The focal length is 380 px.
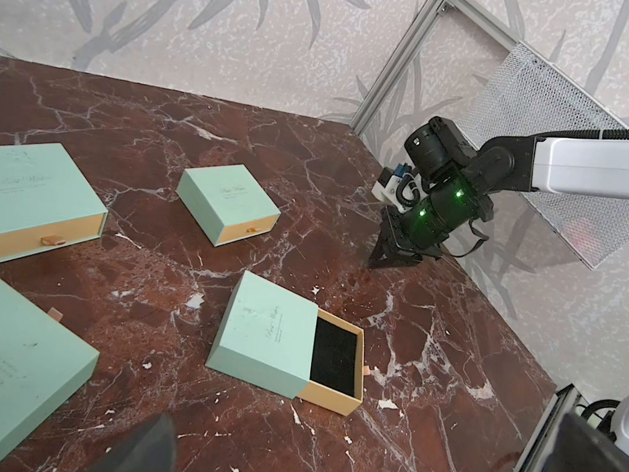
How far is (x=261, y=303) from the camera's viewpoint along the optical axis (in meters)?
0.409

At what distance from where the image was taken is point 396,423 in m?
0.439

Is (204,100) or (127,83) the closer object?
(127,83)

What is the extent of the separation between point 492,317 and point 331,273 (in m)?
0.363

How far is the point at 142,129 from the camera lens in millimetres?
550

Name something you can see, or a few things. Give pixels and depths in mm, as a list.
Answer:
- drawer (335,352): 434 mm

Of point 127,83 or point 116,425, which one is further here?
point 127,83

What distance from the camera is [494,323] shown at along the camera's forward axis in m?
0.698

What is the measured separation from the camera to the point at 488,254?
79.2cm

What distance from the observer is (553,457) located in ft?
1.687

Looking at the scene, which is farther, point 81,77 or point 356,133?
point 356,133

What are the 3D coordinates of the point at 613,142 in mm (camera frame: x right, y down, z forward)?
(303, -89, 349)

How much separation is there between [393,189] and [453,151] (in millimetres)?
126

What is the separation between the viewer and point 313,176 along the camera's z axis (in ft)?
2.315

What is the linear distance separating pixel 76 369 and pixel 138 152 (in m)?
0.297

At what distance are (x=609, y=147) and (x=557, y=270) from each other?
0.415m

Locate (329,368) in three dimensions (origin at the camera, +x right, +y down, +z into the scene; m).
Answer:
(0.019, 0.132, 0.416)

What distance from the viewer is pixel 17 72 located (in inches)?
19.79
